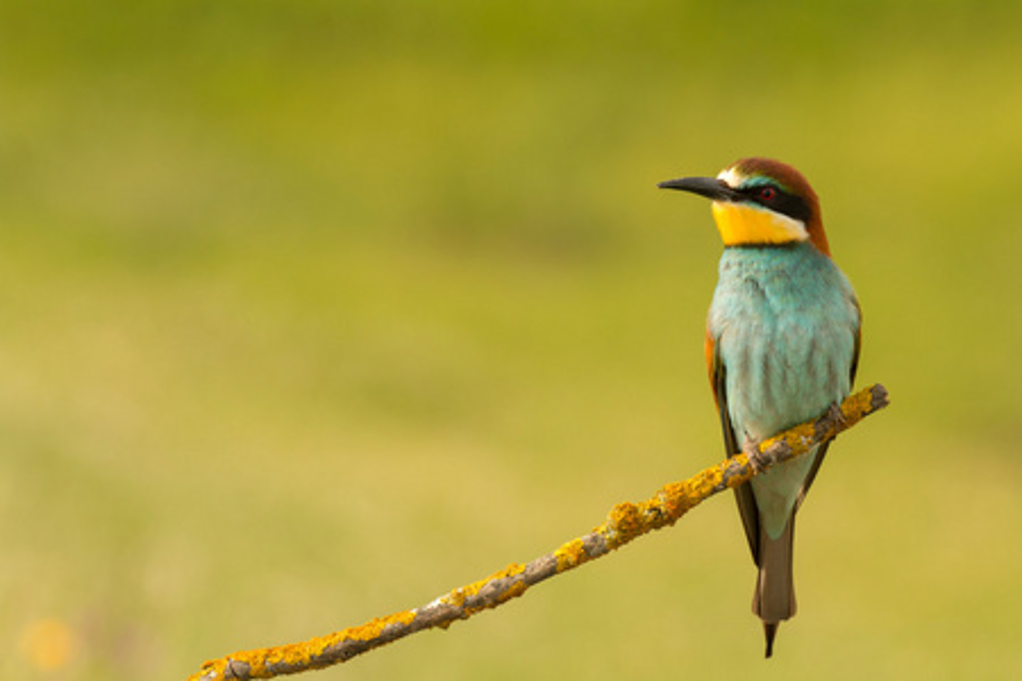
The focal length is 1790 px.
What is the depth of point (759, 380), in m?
0.84
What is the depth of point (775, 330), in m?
0.83
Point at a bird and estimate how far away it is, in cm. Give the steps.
Pixel: (773, 348)
Opposite edges: (768, 162), (768, 657)
Apparent span = 657 − 162 = 495 px
Physical span ≈ 23.0 cm
Depth = focal length × physical span / apparent span = 1790 × 23.0 / 495 = 83.2 cm
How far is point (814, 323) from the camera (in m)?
0.83
